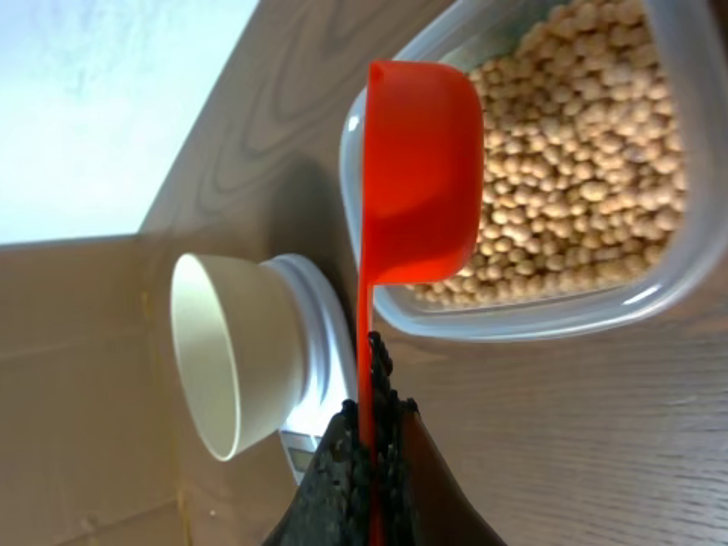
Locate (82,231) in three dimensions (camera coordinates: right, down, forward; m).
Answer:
(-0.586, -0.087, 1.016)

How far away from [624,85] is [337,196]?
0.262 m

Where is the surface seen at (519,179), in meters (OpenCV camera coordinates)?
(0.058, -0.035, 0.183)

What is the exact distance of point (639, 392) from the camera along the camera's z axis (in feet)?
0.692

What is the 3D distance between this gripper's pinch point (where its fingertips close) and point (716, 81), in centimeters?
11.8

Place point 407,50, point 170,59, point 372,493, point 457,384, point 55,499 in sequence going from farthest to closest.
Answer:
point 55,499 → point 170,59 → point 457,384 → point 407,50 → point 372,493

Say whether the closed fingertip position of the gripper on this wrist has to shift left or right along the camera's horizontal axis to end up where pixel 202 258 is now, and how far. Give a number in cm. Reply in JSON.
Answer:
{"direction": "left", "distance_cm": 12.2}

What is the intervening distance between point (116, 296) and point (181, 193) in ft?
1.485

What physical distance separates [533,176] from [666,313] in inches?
3.20

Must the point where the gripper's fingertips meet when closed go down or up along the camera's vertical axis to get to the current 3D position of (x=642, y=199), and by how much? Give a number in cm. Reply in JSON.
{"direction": "up", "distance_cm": 5.6}

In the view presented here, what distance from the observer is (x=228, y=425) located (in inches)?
17.03

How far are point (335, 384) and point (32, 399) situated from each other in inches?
34.77

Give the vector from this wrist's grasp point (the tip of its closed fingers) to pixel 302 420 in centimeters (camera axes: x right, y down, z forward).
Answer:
(-5.5, 10.0, 35.2)

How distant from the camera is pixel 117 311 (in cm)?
108.5

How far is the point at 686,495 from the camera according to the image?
20.1 centimetres

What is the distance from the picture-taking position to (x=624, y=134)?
15.3 cm

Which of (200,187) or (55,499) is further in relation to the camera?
(55,499)

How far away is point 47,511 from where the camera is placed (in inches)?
37.48

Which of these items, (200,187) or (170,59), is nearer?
(170,59)

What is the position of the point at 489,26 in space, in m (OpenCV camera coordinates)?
(0.045, -0.088, 0.174)

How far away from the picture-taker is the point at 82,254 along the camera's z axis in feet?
3.513

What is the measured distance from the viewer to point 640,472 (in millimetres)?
215

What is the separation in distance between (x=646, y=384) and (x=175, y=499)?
1108mm

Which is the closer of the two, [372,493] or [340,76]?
[372,493]

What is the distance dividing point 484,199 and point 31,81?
52.3cm

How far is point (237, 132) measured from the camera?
544 millimetres

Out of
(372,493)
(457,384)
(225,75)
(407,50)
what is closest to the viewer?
(372,493)
